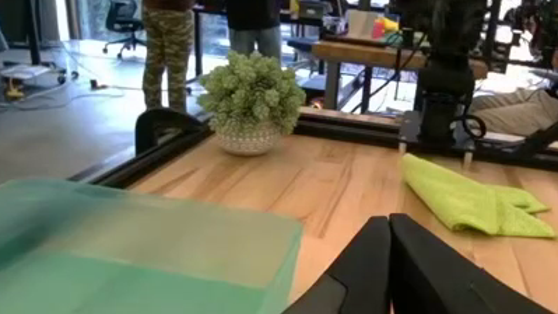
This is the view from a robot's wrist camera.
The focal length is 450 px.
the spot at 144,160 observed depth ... 0.601m
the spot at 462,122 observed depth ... 0.739m
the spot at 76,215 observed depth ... 0.427m
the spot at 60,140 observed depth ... 3.105m
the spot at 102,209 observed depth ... 0.419m
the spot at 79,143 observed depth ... 3.064m
